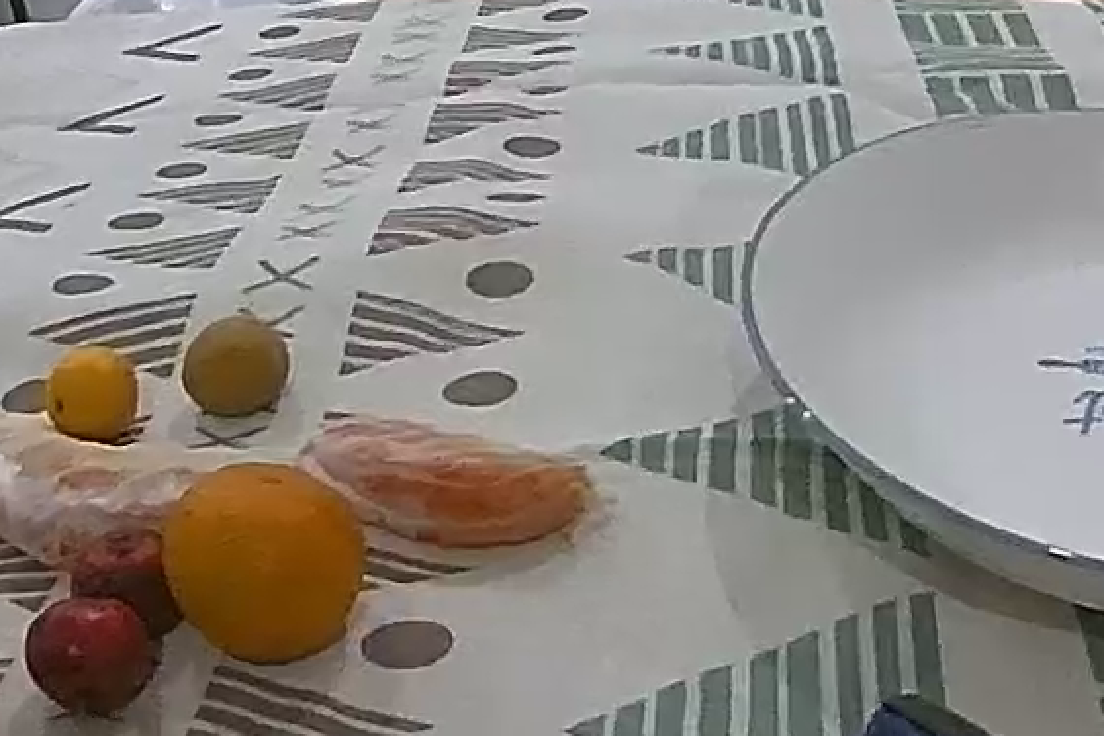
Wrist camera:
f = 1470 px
Q: If you counted objects on each side of the photo's vertical midline, which side's count, left or right, would leave out the small red fruit seen at column 87, row 644?
A: right
Q: Swinging the camera to the right, is the small red fruit seen at column 87, row 644 lost from view earlier or later than the middle of the current shot?
A: earlier
